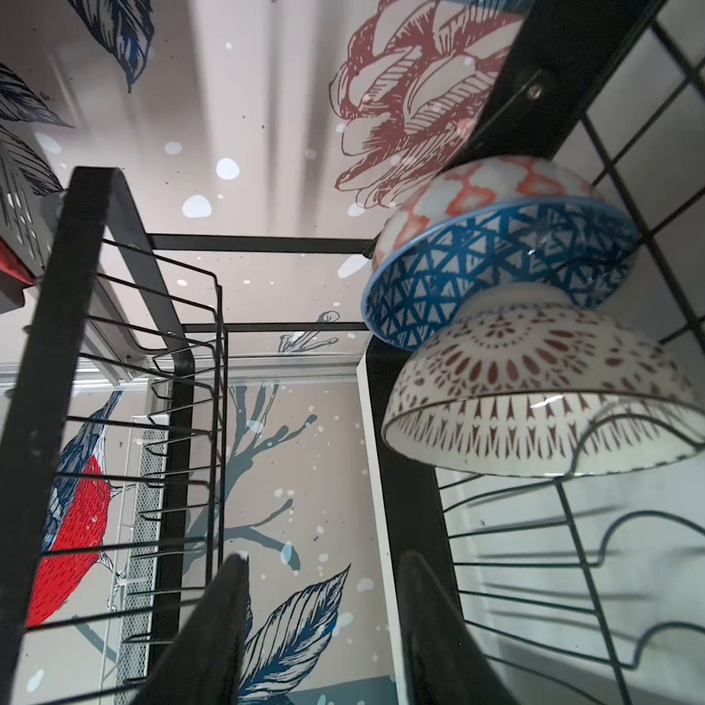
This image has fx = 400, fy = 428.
[request] Which way should I slide the picture under the crop box to centre the blue bowl at pixel (494, 269), right or left?
[reply] left
[request] Would taping a card over the left half of the image leave the blue bowl at pixel (494, 269) mostly uncovered?
[reply] yes
